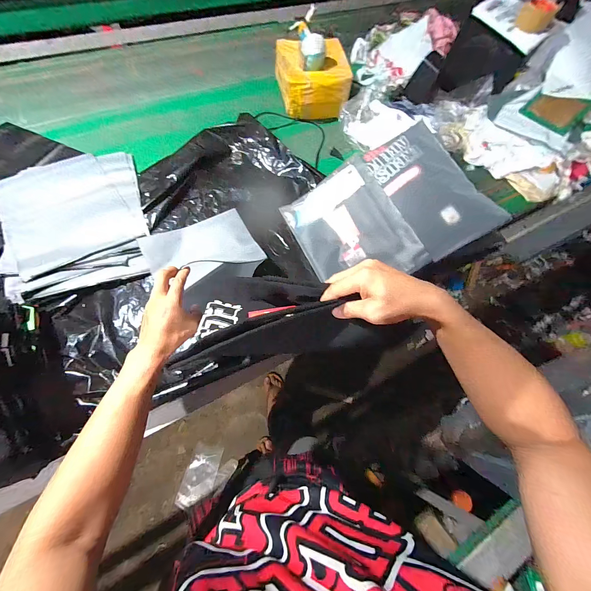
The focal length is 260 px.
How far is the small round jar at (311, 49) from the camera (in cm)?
78.6
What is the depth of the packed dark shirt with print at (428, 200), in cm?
60.9
